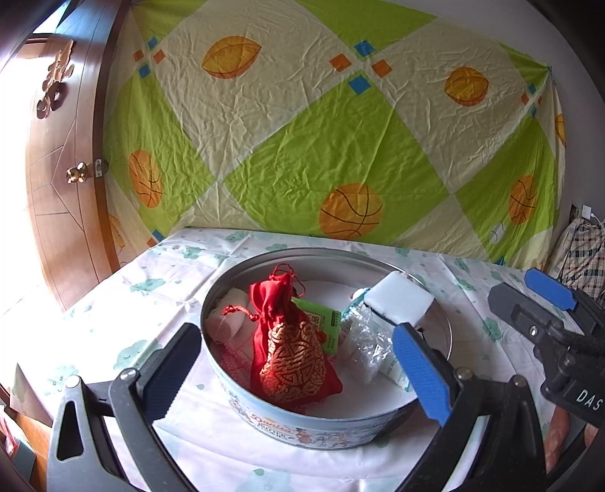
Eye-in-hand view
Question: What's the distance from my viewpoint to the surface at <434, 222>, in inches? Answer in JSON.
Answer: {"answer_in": 19.9}

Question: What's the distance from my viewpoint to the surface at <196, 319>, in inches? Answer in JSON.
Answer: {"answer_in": 11.1}

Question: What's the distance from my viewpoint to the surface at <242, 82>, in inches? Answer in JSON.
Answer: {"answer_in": 15.4}

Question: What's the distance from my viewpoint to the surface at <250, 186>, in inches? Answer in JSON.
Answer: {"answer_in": 19.9}

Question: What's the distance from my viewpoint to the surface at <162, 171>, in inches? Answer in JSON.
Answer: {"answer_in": 19.8}

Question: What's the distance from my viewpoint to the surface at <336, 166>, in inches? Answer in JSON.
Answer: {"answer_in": 18.1}

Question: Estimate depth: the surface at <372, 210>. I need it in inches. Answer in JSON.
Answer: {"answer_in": 19.7}

